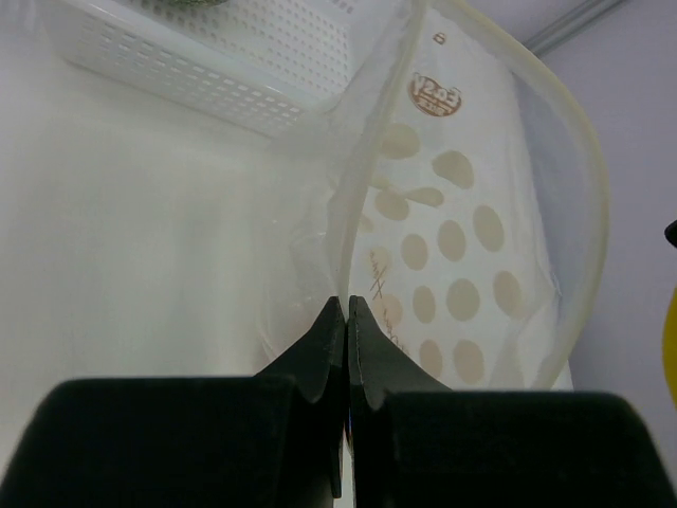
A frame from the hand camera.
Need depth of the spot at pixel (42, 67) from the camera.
27.7 cm.
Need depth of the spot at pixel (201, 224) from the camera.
32.0 cm.
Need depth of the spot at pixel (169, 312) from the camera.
28.8 cm.
